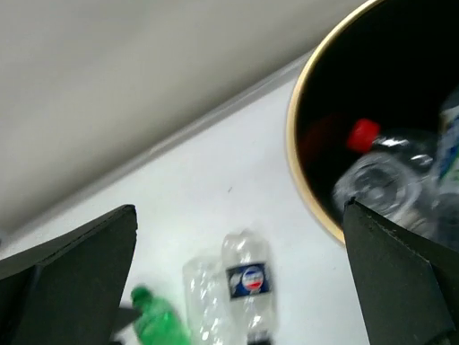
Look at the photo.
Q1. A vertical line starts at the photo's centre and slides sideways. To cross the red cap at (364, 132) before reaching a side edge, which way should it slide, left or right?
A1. right

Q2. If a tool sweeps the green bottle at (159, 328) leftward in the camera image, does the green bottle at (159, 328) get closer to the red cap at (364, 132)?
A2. no

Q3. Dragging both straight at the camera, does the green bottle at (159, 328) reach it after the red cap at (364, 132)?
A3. yes

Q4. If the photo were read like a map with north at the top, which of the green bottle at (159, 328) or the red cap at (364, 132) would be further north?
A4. the red cap

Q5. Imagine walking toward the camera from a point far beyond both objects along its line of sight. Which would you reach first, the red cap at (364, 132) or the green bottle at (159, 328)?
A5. the green bottle

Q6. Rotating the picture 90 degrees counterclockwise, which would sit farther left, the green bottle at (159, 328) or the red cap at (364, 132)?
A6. the red cap

